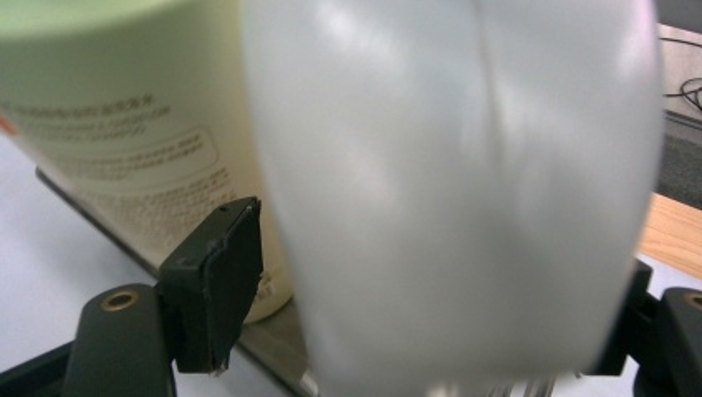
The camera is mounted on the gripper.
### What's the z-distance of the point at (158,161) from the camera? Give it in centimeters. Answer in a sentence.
Along the camera's viewing axis, the point at (158,161) is 10.3 centimeters out.

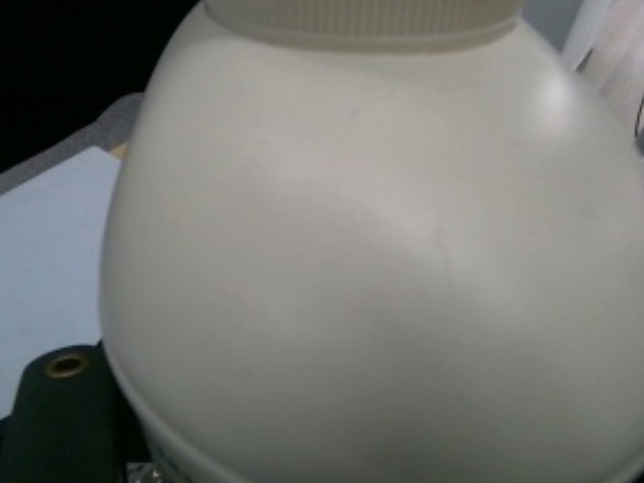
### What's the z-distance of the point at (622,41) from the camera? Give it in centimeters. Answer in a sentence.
Along the camera's viewing axis, the point at (622,41) is 209.0 centimeters out.

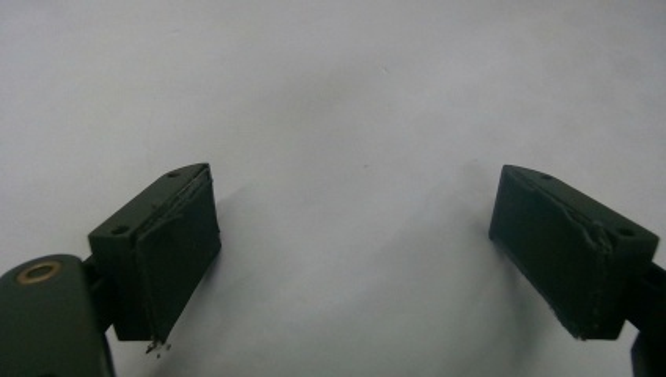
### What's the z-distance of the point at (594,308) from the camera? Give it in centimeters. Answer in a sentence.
Along the camera's viewing axis, the point at (594,308) is 6.3 centimeters out.

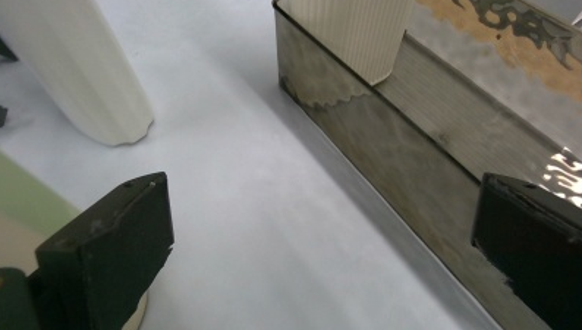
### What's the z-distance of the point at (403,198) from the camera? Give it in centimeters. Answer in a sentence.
Along the camera's viewing axis, the point at (403,198) is 19.9 centimeters out.

